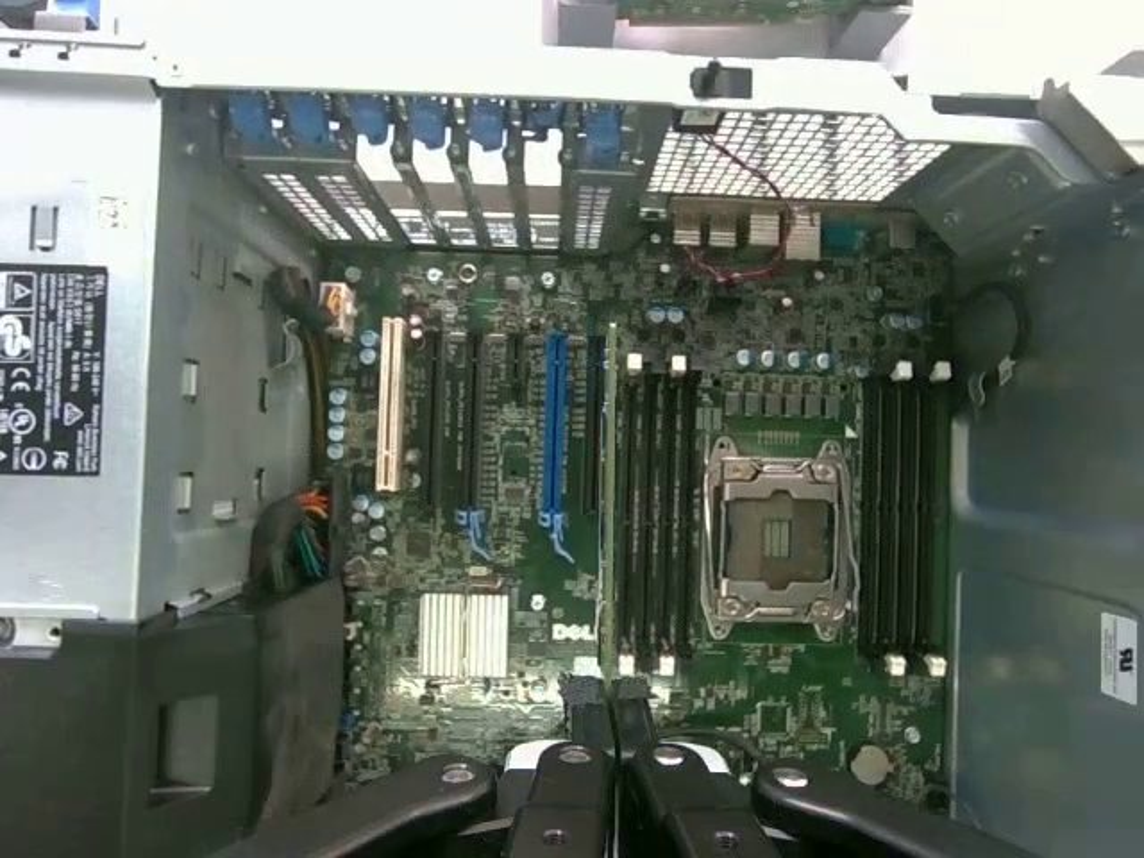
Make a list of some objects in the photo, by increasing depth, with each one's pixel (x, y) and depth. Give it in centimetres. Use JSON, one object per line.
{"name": "blue expansion slot", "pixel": [369, 113], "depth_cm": 24.0}
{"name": "blue expansion slot", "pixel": [249, 111], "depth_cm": 24.0}
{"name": "blue expansion slot", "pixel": [308, 120], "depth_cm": 24.2}
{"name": "blue expansion slot", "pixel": [551, 517], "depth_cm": 34.9}
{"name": "black memory slot", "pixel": [472, 420], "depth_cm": 35.2}
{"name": "black memory slot", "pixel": [435, 342], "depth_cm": 35.3}
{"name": "black memory slot", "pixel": [517, 365], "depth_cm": 35.5}
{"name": "black memory slot", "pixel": [644, 581], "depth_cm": 35.7}
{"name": "black memory slot", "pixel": [664, 590], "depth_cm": 35.7}
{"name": "black memory slot", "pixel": [925, 640], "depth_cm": 35.8}
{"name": "black memory slot", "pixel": [871, 574], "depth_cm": 35.9}
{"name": "black memory slot", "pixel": [596, 344], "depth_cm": 36.0}
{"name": "green computer motherboard", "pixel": [524, 447], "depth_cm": 36.0}
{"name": "black memory slot", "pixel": [689, 476], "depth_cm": 36.0}
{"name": "black memory slot", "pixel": [628, 417], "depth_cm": 36.0}
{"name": "black memory slot", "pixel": [910, 533], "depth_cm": 36.1}
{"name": "black memory slot", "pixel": [892, 401], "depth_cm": 36.2}

